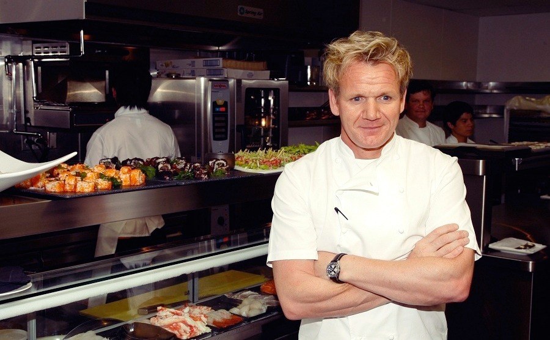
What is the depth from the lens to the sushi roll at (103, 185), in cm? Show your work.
Opposite edges: (96, 184), (112, 184)
Actual size across the view: about 6.2 cm
Size in pixels = 112 - 96 = 16 px
Focal length: about 620 px
Depth = focal length * actual size / size in pixels = 620 * 6.2 / 16 = 240.2 cm
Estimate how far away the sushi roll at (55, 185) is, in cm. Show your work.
Opposite edges: (44, 186), (64, 186)
Actual size across the view: about 7.6 cm
Size in pixels = 64 - 44 = 20 px
Depth = focal length * actual size / size in pixels = 620 * 7.6 / 20 = 235.6 cm
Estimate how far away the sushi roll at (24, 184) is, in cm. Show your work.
Opposite edges: (15, 186), (31, 182)
Actual size across the view: about 6.7 cm
Size in pixels = sqrt((31 - 15)^2 + (186 - 182)^2) = 16 px
Depth = focal length * actual size / size in pixels = 620 * 6.7 / 16 = 259.6 cm
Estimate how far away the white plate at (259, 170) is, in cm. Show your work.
Opposite edges: (234, 169), (283, 170)
Actual size across the view: about 24.3 cm
Size in pixels = sqrt((283 - 234)^2 + (170 - 169)^2) = 49 px
Depth = focal length * actual size / size in pixels = 620 * 24.3 / 49 = 307.5 cm
